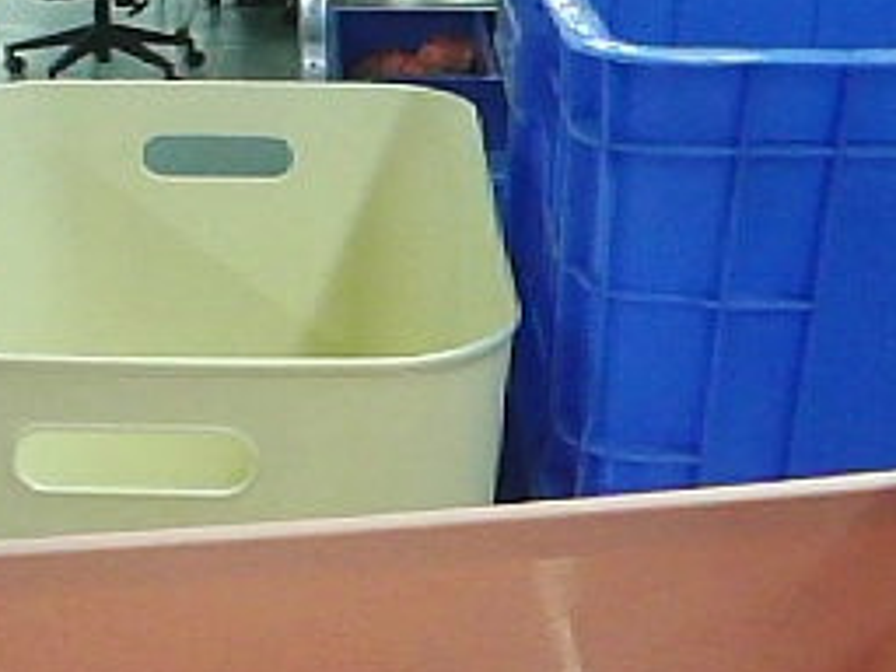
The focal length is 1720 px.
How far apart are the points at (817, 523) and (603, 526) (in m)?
0.052
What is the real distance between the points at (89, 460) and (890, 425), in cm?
48.3
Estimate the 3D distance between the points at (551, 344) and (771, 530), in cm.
19.6
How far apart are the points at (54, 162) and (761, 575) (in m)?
0.545
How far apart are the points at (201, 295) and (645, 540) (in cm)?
52.5
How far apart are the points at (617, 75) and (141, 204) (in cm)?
40.5
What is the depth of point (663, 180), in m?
0.534
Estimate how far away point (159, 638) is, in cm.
43.2
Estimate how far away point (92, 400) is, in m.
0.545
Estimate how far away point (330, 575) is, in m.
0.411
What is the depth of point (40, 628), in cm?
42.4
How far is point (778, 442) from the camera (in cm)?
56.8
